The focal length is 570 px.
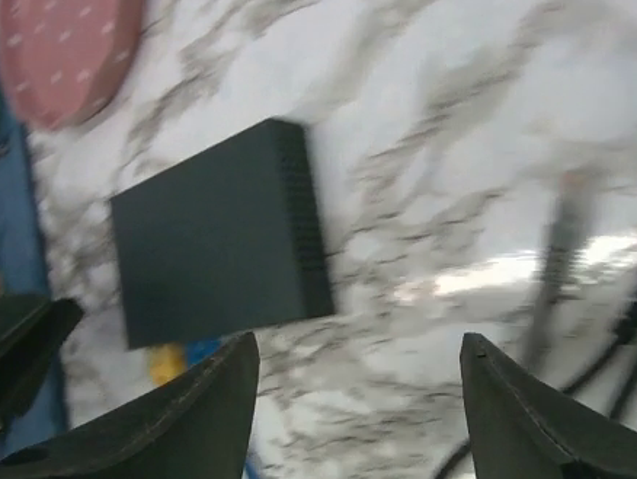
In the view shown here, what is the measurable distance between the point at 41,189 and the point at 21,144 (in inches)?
1.76

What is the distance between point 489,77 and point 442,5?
0.042 meters

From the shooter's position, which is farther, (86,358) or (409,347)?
(86,358)

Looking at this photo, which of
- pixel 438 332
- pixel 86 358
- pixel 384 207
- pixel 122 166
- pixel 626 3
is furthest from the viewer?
pixel 86 358

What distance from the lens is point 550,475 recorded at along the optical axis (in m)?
0.068

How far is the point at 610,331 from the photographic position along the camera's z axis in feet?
0.650

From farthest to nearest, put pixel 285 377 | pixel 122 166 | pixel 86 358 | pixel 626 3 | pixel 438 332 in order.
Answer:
pixel 86 358 → pixel 122 166 → pixel 285 377 → pixel 438 332 → pixel 626 3

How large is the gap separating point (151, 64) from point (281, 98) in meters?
0.128

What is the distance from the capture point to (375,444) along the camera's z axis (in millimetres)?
269

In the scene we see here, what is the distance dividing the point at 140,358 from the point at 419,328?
0.231 m

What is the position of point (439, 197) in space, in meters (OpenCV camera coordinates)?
(0.053, -0.018, 0.248)

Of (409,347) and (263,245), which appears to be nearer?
(409,347)

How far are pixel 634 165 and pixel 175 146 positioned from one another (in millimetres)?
276

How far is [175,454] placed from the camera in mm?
91

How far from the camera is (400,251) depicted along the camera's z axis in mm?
262

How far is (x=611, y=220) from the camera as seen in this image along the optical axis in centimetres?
19.9

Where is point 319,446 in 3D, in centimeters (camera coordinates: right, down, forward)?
(0.0, 10.8, 29.4)

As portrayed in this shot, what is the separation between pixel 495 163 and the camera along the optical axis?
0.231m

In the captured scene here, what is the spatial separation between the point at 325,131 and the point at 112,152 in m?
0.203

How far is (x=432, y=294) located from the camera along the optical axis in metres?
0.250

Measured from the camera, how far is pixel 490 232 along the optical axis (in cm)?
23.2

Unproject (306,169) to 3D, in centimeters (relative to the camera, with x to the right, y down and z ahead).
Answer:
(-0.6, -3.5, 29.2)

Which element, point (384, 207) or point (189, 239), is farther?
point (189, 239)
